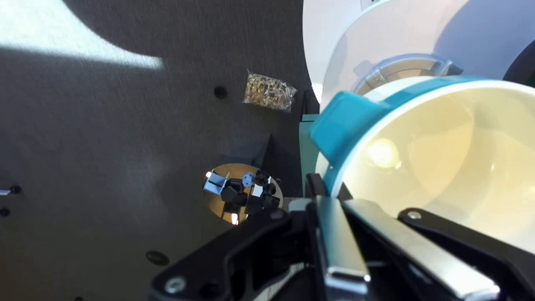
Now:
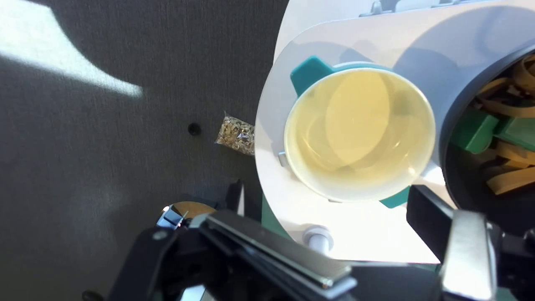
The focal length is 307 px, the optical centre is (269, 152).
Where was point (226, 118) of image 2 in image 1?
[250, 76]
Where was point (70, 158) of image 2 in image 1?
[108, 137]
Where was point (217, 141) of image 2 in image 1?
[245, 101]
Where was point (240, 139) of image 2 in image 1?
[268, 95]
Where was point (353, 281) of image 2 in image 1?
on the gripper
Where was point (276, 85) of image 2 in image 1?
[340, 65]
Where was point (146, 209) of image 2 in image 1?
[188, 175]
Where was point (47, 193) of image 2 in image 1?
[96, 172]
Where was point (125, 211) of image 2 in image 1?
[168, 178]
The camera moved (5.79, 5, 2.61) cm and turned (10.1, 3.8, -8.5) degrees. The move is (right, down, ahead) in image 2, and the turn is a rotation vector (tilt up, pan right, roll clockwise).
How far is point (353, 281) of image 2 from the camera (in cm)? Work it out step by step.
Same point in image 1: it moves with the camera, so can't triangulate
Estimated depth: about 7.2 cm
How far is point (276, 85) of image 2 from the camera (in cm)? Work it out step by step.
Same point in image 1: (340, 65)
Lens distortion: small
With the camera's turn undone = (340, 65) rotated by (-10.1, -3.8, 8.5) degrees = (325, 131)
Parallax in x = 325 - 276 = 49 px
Pixels from centre = 325 - 269 = 56 px
Depth = (focal length * move right - pixels from centre * move ahead) / parallax = (307 * 5.79 - 56 * 2.61) / 49 = (1777.53 - 146.16) / 49 = 1631.37 / 49 = 33.3 cm
